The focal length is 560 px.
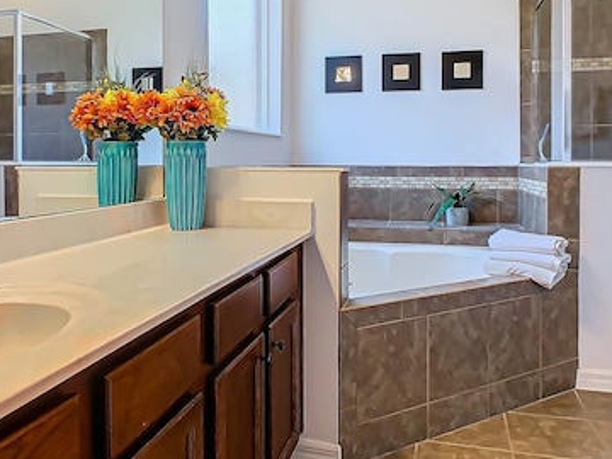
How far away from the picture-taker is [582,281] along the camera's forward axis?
2.74 m

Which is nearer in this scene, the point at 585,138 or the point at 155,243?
the point at 155,243

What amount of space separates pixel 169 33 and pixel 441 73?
6.87 feet

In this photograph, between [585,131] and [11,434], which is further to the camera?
[585,131]

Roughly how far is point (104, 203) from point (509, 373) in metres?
1.81

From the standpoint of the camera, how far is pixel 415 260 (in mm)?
3197

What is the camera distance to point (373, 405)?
2.11 meters

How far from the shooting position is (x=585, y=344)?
2770 millimetres

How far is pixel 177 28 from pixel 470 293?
5.14ft

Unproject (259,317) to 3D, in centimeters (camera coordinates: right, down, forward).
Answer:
(-13, 22, 152)

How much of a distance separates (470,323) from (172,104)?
1.46m

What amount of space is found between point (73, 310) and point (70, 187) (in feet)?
2.47

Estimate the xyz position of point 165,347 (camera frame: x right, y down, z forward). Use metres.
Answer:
(-0.24, 0.20, 0.98)

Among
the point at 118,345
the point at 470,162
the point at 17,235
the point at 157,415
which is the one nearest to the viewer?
the point at 118,345

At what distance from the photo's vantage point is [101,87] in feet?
5.42

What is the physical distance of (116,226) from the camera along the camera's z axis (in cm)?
173

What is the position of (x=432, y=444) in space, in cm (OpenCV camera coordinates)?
(46, 79, 223)

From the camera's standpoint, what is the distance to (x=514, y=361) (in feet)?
8.31

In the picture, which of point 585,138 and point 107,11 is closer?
point 107,11

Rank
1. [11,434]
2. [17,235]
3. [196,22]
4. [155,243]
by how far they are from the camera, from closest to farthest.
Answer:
[11,434] → [17,235] → [155,243] → [196,22]

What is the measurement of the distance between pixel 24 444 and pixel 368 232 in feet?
9.55

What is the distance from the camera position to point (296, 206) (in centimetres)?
194

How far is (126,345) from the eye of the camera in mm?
872
